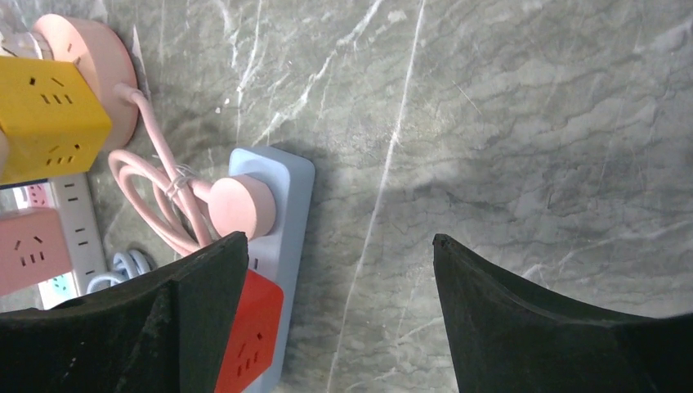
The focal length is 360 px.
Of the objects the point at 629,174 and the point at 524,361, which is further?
the point at 629,174

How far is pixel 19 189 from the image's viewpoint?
332 millimetres

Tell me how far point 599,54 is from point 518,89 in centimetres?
3.0

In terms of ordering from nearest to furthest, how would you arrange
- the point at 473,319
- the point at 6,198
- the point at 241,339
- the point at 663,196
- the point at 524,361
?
the point at 524,361
the point at 473,319
the point at 663,196
the point at 241,339
the point at 6,198

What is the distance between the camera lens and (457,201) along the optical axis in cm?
17.4

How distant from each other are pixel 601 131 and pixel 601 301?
7.4 cm

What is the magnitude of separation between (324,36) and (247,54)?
0.183ft

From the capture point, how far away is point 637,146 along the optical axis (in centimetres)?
13.7

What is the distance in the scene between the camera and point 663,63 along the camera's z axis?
128mm

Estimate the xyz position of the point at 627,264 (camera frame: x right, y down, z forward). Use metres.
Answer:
(0.114, 0.029, 0.146)

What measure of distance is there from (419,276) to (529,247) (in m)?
0.057

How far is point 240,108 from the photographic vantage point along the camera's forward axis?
226 millimetres

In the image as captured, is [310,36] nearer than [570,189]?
No

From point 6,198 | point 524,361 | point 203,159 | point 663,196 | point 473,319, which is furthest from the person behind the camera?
point 6,198

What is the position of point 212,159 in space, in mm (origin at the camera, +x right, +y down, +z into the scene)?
(-98, -25, 247)

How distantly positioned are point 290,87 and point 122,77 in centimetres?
14.3

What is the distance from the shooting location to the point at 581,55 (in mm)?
139

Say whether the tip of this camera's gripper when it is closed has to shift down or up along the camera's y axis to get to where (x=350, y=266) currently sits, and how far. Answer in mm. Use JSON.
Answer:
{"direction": "down", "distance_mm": 24}

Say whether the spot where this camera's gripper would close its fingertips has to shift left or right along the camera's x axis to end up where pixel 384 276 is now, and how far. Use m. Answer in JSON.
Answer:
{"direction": "right", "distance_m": 0.024}

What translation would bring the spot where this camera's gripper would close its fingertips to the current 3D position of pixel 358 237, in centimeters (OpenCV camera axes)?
(0.9, 0.6, 5.6)

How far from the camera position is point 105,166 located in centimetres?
31.3

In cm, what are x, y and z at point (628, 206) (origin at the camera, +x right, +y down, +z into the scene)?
(11.1, 0.5, 14.2)

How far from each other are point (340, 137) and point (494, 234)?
9.4cm

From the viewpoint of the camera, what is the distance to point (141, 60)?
26.1 cm

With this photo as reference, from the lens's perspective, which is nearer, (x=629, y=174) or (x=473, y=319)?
(x=473, y=319)

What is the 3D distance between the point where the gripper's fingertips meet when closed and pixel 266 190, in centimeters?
5.9

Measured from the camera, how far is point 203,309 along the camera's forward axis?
0.107 meters
